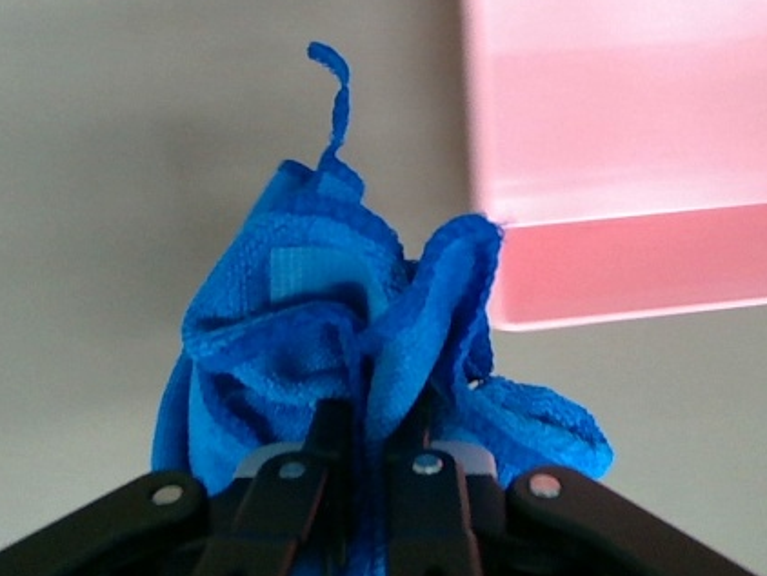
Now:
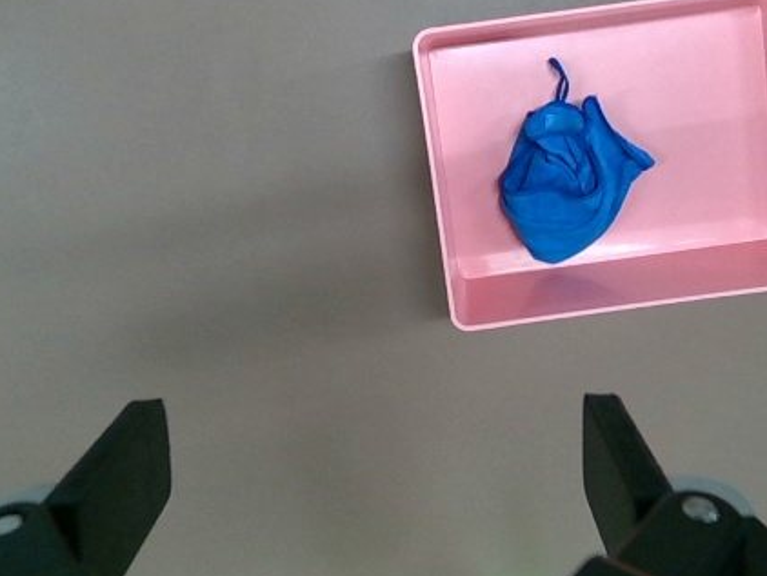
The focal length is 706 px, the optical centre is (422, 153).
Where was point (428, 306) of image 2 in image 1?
hidden
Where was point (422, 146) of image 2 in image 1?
[446, 39]
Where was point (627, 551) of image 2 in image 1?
on the gripper
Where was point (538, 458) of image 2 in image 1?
hidden
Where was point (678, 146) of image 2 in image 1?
out of view
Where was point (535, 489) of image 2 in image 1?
hidden
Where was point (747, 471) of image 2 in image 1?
out of view
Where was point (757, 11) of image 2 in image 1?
out of view
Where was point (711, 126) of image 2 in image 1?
out of view
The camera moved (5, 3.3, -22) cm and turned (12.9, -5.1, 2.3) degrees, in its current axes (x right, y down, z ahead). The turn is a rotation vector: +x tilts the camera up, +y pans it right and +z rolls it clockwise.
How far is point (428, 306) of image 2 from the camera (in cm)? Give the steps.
Match in image 1: hidden, so can't triangulate
Depth by eye ≈ 66.0 cm
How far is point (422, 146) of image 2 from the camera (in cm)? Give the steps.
Match in image 1: (446, 39)
Lens distortion: small
Without the rotation = (446, 39) rotated by (-12.9, 5.1, -2.3) degrees = (508, 197)
Parallax in x = 508 - 422 = 86 px
Pixels from centre = 508 - 422 = 86 px
Depth = (focal length * move right - pixels from centre * move ahead) / parallax = (706 * 5 - 86 * (-22)) / 86 = (3530 - (-1892)) / 86 = 5422 / 86 = 63.0 cm
